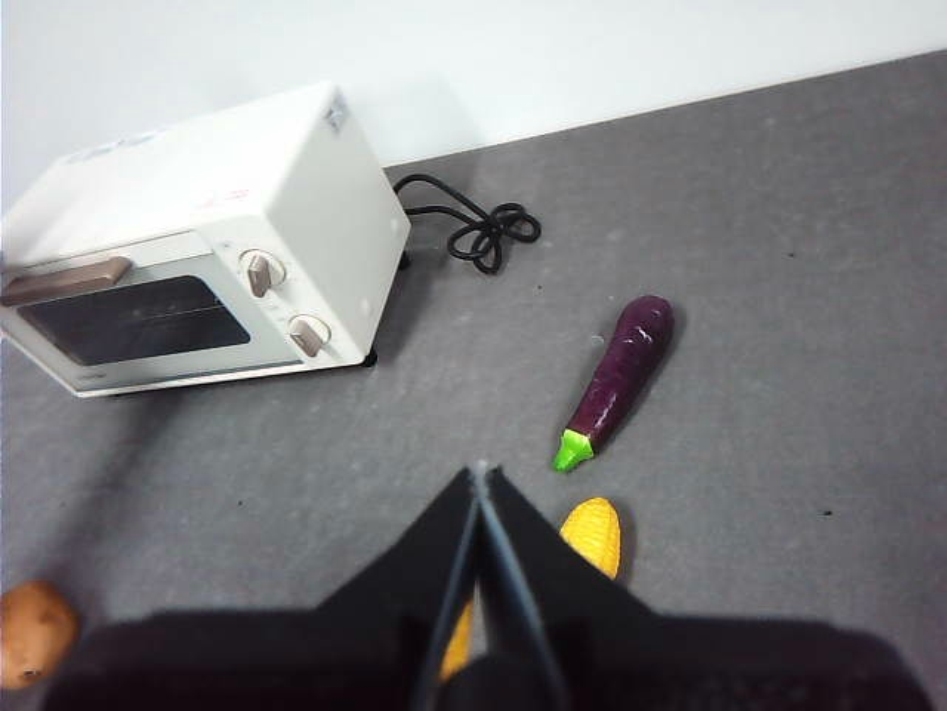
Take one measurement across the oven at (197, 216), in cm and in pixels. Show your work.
Real size ≈ 25.6 cm
Opposite edges: (186, 122), (217, 381)
Size in pixels = √((217 − 186)² + (381 − 122)²) = 261 px
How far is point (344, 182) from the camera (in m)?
0.611
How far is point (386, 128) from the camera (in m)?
0.874
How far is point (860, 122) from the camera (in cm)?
65.7
